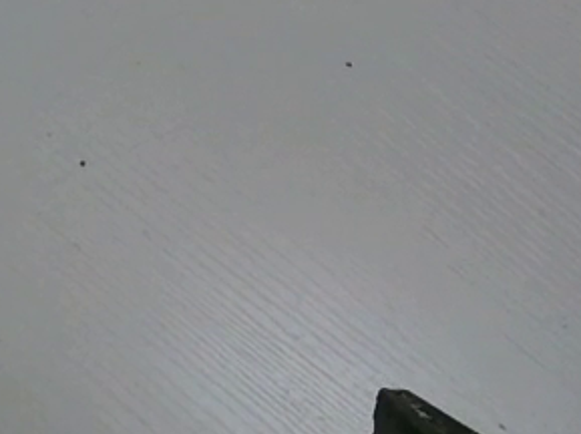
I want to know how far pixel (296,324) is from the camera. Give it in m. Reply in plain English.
The depth of pixel (296,324) is 0.286 m.
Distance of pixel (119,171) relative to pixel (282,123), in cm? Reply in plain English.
The vector from pixel (282,123) to pixel (119,171) has a length of 6.7 cm.
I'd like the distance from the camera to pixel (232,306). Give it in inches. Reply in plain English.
From the lens, pixel (232,306) is about 11.2 in away.
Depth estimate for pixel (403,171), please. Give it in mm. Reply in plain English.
The camera is separated from pixel (403,171) by 320 mm.
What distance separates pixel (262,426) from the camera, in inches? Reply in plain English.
The distance between the lens and pixel (262,426) is 10.6 in.
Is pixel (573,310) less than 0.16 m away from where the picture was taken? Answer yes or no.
No.
